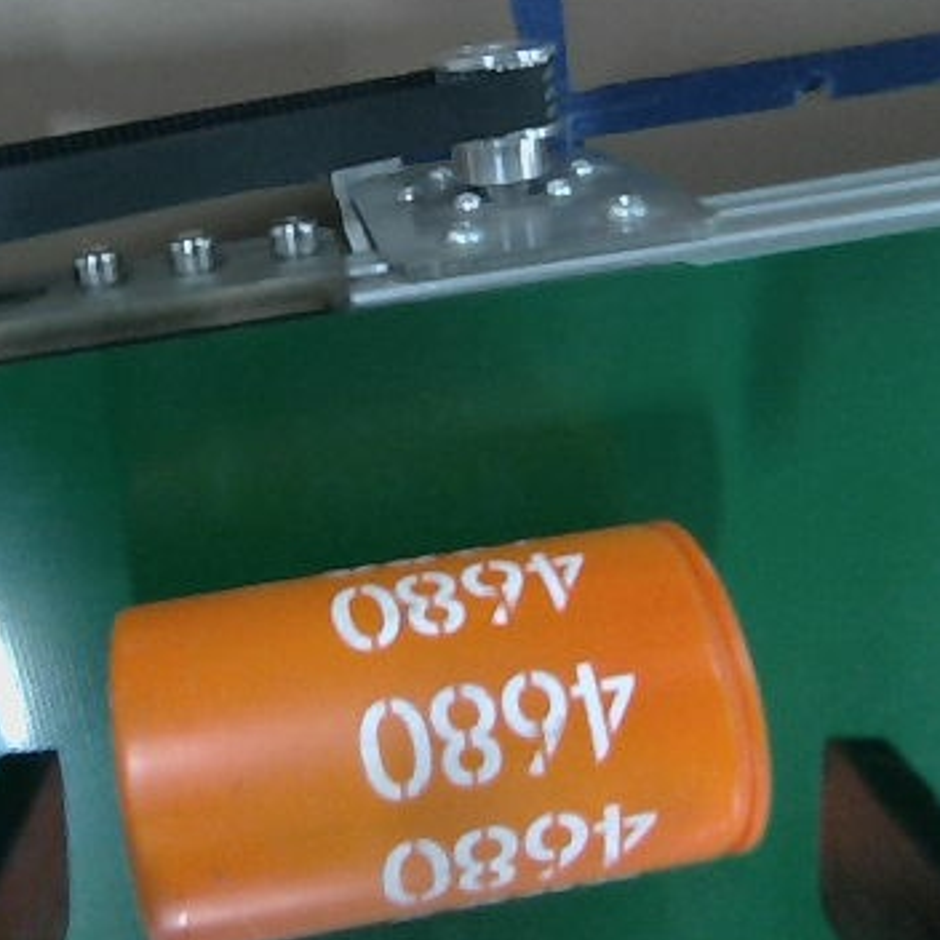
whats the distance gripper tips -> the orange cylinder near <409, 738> 1.0 cm
